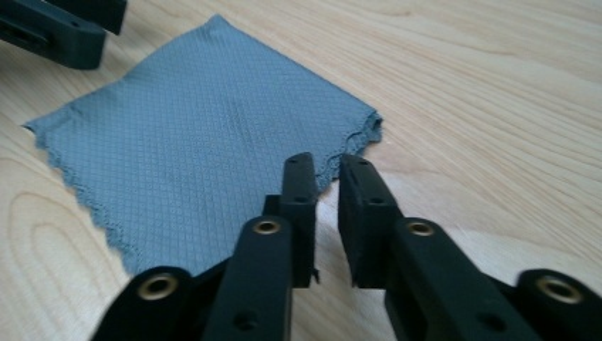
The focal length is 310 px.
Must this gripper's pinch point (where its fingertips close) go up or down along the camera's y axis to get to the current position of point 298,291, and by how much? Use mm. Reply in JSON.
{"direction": "down", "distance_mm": 37}

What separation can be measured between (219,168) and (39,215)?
78 mm

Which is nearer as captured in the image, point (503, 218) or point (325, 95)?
point (503, 218)

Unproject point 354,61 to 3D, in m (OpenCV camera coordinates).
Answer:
(0.030, -0.061, 0.173)

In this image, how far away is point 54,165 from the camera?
14.4 centimetres

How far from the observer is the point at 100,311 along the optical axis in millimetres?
109

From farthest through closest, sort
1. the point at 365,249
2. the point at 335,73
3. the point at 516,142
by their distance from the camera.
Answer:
the point at 335,73 → the point at 516,142 → the point at 365,249

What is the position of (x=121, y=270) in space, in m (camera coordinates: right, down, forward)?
(-0.068, 0.038, 0.117)

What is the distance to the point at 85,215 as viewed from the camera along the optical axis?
13.0cm

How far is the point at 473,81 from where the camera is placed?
0.527 ft

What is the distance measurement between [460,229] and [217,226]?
95 millimetres

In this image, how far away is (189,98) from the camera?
0.16m

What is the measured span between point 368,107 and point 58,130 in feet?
0.51

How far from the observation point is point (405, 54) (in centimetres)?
17.5

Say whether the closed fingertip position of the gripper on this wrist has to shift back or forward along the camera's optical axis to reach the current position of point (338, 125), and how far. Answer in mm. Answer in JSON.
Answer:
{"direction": "forward", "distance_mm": 31}

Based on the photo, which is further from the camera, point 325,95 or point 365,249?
point 325,95

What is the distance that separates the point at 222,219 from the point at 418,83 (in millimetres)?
120

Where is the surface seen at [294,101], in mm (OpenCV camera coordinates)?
(-3, -34, 155)

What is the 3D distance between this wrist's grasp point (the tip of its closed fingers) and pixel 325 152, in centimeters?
2.1

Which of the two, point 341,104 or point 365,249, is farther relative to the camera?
point 341,104

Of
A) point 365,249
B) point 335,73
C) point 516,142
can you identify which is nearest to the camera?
point 365,249

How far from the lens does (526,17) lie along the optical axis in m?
0.19

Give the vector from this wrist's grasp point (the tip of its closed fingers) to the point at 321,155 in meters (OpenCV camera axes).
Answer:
(0.000, -0.013, 0.014)

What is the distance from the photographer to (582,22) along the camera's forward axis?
0.598 feet

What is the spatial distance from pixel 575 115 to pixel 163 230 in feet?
0.63

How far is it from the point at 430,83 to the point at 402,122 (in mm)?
33

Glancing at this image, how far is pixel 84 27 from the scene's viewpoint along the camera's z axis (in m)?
0.14
